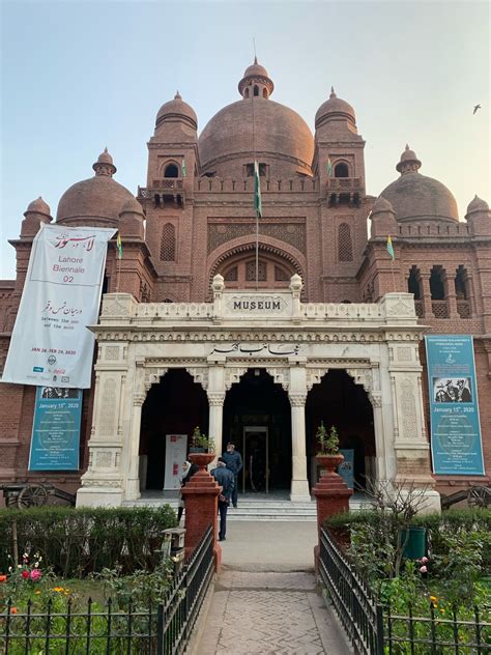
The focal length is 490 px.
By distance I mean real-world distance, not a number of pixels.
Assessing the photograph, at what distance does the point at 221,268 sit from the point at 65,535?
56.7 ft

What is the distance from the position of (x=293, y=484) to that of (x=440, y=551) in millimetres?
8246

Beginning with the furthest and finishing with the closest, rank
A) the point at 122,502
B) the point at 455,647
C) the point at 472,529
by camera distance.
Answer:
1. the point at 122,502
2. the point at 472,529
3. the point at 455,647

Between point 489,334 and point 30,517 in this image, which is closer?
point 30,517

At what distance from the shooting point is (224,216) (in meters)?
24.0

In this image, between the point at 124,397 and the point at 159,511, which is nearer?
the point at 159,511

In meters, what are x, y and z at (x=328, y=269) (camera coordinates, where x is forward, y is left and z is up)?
(22.80, -3.85, 2.66)

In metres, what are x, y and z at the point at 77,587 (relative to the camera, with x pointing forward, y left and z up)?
(7.12, 2.43, -3.74)

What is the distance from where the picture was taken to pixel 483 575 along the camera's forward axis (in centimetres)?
704

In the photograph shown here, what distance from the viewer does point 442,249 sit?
20.8 meters

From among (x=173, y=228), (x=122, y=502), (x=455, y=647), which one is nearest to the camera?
(x=455, y=647)

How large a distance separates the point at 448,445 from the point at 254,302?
8.56 m

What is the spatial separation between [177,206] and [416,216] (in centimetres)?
1140

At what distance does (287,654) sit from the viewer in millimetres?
4770

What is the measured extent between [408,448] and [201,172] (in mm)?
21150

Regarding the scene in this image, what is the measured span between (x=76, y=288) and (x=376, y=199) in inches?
558

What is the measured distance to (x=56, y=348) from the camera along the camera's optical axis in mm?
18703

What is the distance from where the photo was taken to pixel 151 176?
24703mm

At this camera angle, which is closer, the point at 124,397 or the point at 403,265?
the point at 124,397

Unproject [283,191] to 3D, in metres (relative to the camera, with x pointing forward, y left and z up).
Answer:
(24.48, -1.88, 6.76)

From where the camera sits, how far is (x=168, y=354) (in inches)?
671

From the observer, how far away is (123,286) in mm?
19906

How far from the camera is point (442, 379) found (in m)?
18.0
